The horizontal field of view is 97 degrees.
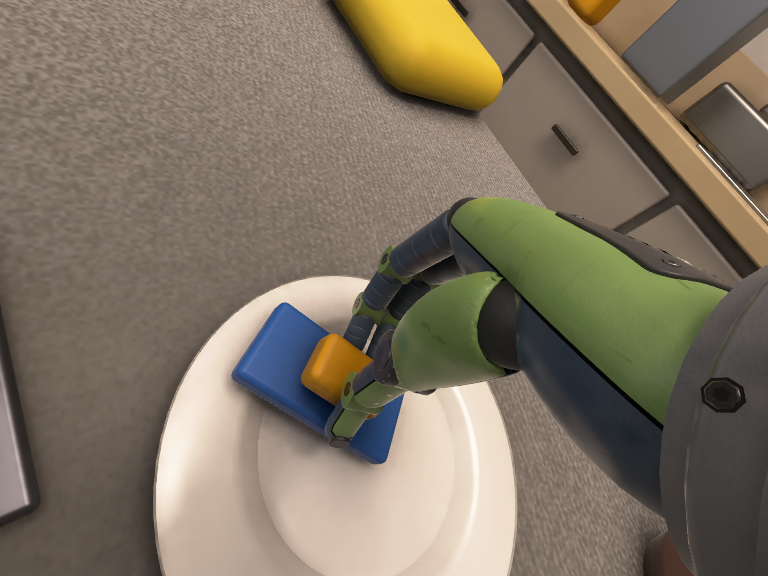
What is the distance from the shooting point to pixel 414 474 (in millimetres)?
214

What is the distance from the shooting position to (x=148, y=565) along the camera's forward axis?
5.47 inches

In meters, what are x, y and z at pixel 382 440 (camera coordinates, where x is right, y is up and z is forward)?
(-0.001, -0.088, 0.197)

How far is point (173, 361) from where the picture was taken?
0.588 feet

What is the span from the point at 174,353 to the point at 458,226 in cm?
16.2

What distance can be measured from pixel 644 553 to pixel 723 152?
1.488 m

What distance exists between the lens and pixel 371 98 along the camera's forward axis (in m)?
0.442

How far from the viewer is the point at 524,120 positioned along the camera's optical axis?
3.902ft

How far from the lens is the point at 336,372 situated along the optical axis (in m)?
0.172

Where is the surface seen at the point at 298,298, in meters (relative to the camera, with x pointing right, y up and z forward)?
(-0.055, -0.007, 0.218)

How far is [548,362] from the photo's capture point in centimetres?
6.3

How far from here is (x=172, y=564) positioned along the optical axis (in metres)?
0.130

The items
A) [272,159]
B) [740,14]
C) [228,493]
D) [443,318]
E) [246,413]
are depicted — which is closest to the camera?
[443,318]

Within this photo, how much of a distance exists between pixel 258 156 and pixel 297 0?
1.114ft

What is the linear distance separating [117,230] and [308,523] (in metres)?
0.192

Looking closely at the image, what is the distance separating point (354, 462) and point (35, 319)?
0.566 feet

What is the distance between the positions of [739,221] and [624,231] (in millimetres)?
258

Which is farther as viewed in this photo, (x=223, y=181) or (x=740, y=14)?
(x=740, y=14)

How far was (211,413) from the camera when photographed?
0.162m

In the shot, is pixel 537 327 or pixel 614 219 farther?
pixel 614 219

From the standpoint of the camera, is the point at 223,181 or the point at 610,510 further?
the point at 610,510

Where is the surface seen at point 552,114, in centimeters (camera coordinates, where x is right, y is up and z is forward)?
(55.3, 57.0, 112.3)

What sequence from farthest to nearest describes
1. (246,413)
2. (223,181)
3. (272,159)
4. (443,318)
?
(272,159), (223,181), (246,413), (443,318)
